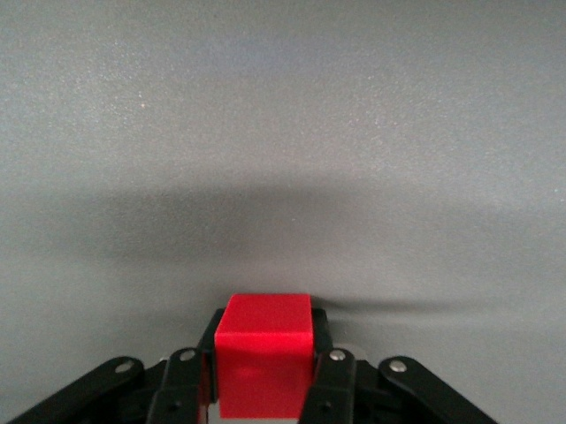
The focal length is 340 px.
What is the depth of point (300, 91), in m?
0.14
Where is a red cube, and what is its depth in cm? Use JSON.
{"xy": [263, 339], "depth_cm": 12.0}
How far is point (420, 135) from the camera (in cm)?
14.2
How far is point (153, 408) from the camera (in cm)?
8.5
